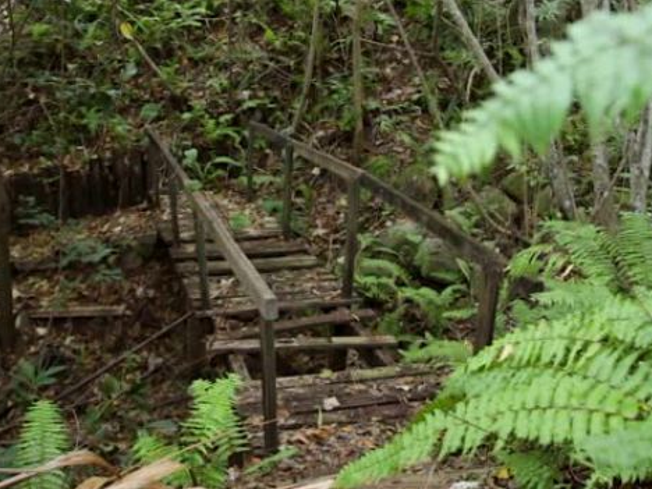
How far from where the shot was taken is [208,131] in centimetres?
1026

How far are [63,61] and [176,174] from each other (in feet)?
10.2

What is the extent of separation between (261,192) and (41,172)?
2534 millimetres

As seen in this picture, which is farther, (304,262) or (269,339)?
(304,262)

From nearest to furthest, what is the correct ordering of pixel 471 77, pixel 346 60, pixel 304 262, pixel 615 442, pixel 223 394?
pixel 615 442 < pixel 223 394 < pixel 304 262 < pixel 471 77 < pixel 346 60

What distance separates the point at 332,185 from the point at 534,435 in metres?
7.62

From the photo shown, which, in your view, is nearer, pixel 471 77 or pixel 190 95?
pixel 471 77

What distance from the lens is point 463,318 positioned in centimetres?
620

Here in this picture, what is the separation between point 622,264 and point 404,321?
3.21 m

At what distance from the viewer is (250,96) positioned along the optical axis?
1076 centimetres

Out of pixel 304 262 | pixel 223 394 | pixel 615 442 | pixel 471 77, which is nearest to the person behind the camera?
pixel 615 442

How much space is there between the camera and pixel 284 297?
6.33 metres

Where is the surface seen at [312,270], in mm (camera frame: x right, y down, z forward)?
(-119, 240, 6994)

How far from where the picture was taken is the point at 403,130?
32.3ft

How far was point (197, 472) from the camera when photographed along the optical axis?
2.81 meters

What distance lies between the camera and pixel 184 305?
7683mm

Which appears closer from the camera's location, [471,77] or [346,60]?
[471,77]

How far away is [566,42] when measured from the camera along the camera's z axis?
2.59 ft

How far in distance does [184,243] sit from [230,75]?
3801 mm

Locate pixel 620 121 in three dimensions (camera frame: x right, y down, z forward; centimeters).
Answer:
(212, -88, 554)

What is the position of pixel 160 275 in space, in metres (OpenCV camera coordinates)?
(-1.72, 0.32, 8.09)

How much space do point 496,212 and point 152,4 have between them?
659 centimetres

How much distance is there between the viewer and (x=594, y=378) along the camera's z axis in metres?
2.06
